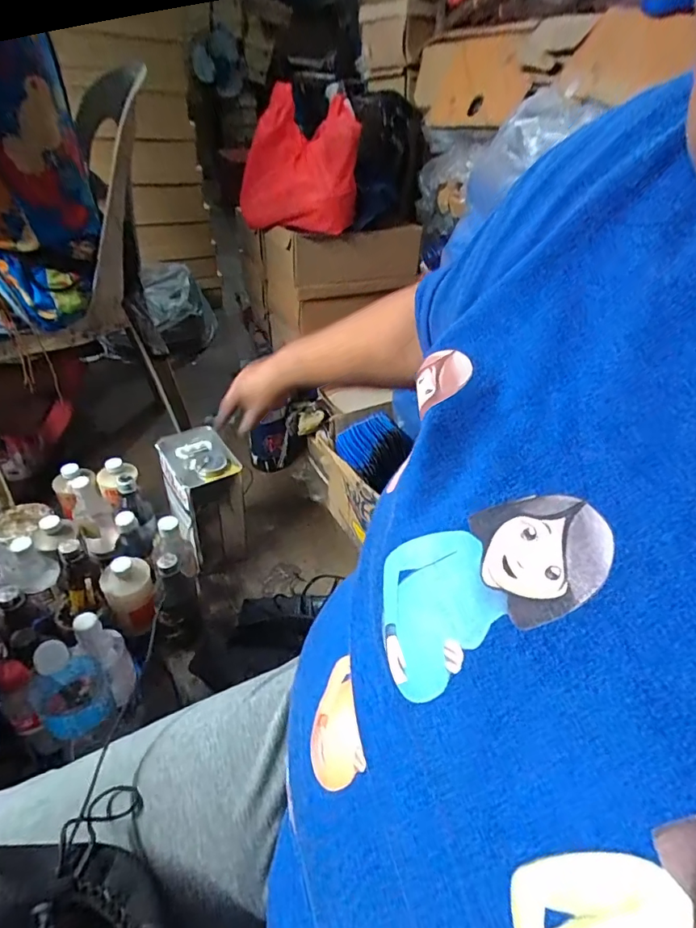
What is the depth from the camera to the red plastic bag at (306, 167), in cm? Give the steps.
Edge pixels: (289, 82), (289, 229)
Physical size parallel to the image plane ≈ 28.9 cm
Size in pixels = 229 − 82 = 147 px
Focal length ≈ 490 px
Depth = focal length × physical size ÷ size in pixels = 490 × 28.9 ÷ 147 = 96.3 cm
